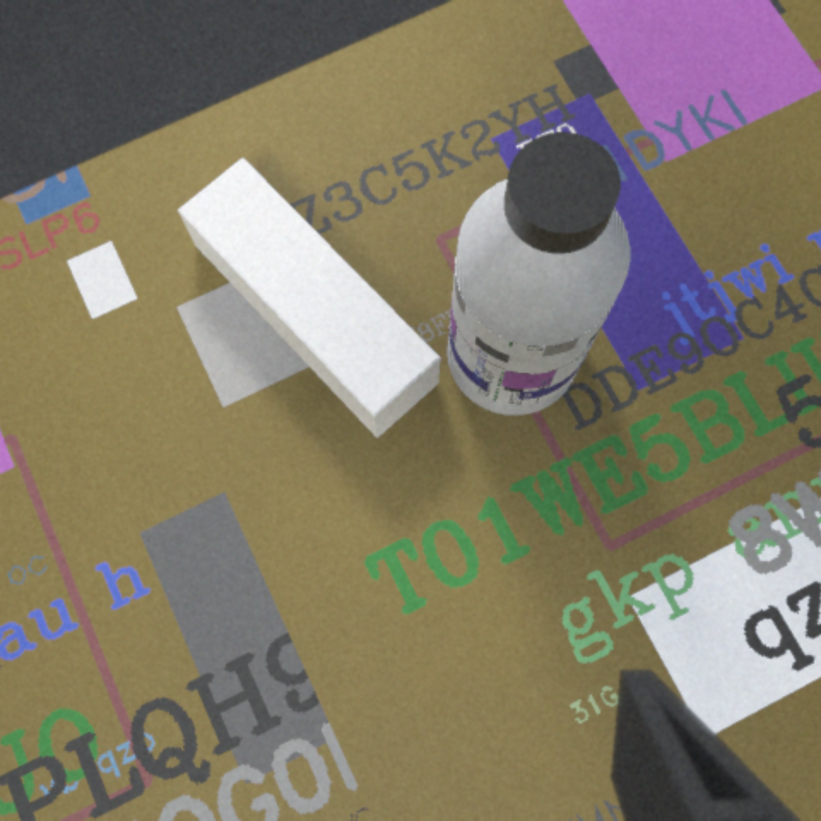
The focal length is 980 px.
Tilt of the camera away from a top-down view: 15 deg
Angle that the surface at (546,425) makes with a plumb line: 90 deg
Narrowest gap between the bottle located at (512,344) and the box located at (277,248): 0.7 cm
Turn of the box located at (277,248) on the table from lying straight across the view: 47 deg
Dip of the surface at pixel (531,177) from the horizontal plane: 0 deg
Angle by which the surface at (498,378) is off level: 90 deg
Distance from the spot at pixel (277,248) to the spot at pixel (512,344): 11.0 cm
